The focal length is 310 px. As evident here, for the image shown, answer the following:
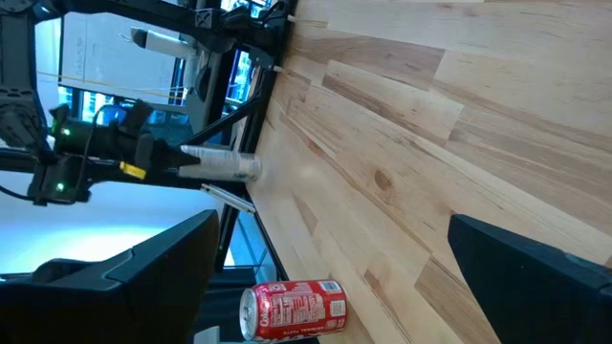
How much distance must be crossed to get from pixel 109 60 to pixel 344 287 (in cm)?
275.4

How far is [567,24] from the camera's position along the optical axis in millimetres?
218

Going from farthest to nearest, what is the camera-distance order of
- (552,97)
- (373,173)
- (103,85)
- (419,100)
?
(103,85) → (373,173) → (419,100) → (552,97)

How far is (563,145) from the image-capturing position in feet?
0.69

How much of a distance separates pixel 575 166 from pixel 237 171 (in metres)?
0.57

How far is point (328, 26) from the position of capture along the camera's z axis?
0.53 m

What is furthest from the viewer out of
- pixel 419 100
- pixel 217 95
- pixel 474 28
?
pixel 217 95

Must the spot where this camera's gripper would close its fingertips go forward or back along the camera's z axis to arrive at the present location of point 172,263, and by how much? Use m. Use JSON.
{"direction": "back", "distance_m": 0.035}

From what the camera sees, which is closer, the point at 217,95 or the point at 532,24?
the point at 532,24

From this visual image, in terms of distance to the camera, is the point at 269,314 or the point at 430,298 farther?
the point at 269,314

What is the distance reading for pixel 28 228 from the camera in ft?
8.80

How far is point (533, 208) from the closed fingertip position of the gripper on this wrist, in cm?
19.0

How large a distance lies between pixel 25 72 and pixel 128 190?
3043 mm

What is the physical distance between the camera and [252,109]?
2.475 feet

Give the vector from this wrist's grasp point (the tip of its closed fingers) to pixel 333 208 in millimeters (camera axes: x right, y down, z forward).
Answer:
(22, 34, 339)

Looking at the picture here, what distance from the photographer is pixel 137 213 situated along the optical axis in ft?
10.27

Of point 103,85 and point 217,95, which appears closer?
point 217,95

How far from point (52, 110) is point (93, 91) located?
2.51m

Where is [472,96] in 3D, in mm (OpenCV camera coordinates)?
(146, -68, 276)

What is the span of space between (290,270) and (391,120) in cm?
31.9

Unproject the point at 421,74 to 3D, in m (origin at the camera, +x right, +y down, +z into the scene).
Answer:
(0.119, -0.107, 0.333)

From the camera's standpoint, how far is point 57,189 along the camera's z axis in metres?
0.46

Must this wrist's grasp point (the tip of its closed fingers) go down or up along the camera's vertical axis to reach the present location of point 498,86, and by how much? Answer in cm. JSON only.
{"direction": "up", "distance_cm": 9.1}

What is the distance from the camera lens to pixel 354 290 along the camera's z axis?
385 mm

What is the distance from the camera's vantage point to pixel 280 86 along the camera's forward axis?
2.256 feet

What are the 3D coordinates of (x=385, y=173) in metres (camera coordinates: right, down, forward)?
(0.088, 0.001, 0.362)

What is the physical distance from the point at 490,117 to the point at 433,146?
0.197 feet
